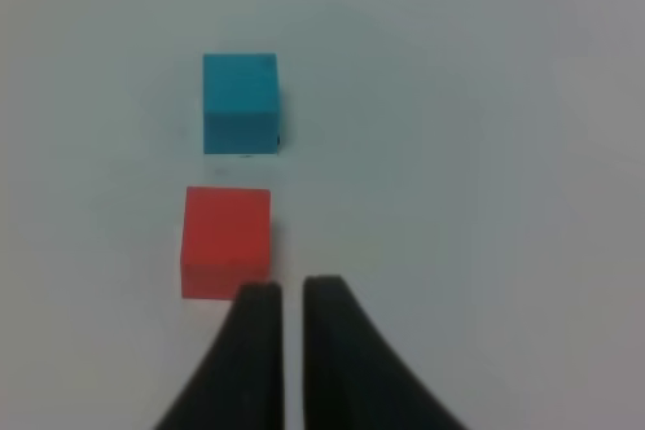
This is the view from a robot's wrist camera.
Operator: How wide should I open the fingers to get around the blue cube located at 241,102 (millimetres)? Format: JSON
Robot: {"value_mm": 41}
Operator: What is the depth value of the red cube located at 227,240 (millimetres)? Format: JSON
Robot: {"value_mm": 362}
